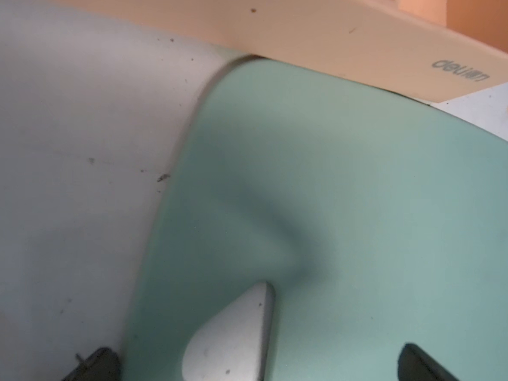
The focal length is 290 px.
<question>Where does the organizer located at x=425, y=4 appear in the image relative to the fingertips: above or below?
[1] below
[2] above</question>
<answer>2</answer>
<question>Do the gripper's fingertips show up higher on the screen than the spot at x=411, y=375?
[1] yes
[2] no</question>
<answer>1</answer>
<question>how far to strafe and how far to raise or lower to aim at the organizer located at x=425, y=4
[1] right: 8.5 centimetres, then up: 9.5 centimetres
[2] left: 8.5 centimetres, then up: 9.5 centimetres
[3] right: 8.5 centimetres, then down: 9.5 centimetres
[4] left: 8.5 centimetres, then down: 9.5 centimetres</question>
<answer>1</answer>
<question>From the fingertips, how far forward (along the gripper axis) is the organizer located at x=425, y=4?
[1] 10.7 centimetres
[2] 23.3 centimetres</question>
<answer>1</answer>
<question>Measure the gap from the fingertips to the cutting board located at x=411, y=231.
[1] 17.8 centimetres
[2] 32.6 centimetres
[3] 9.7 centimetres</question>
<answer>3</answer>
